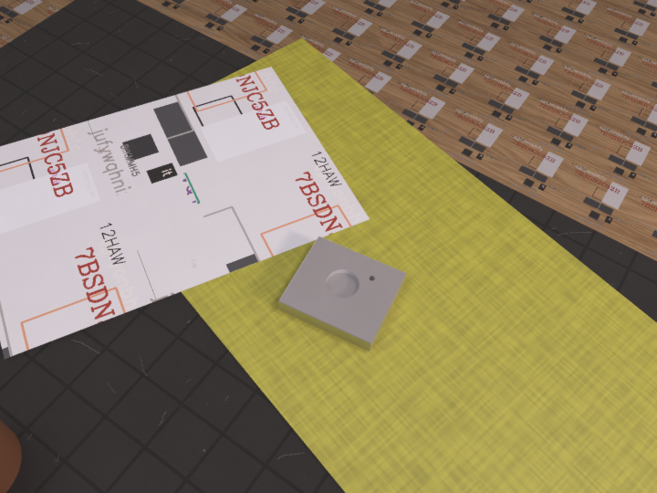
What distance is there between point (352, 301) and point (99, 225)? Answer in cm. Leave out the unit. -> 21.9
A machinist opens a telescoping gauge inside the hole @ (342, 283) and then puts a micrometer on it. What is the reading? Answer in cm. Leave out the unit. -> 2.5
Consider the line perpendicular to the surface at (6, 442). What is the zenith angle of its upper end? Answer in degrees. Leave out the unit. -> 89
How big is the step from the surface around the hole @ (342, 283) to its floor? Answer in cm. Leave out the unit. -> 0.5
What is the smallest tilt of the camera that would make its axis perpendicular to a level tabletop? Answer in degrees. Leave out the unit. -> 34
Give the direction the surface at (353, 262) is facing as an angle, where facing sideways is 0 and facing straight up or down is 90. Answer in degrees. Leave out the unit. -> 90
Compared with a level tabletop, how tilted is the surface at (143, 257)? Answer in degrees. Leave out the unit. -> 0
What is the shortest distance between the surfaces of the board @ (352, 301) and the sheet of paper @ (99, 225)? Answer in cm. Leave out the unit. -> 0.6
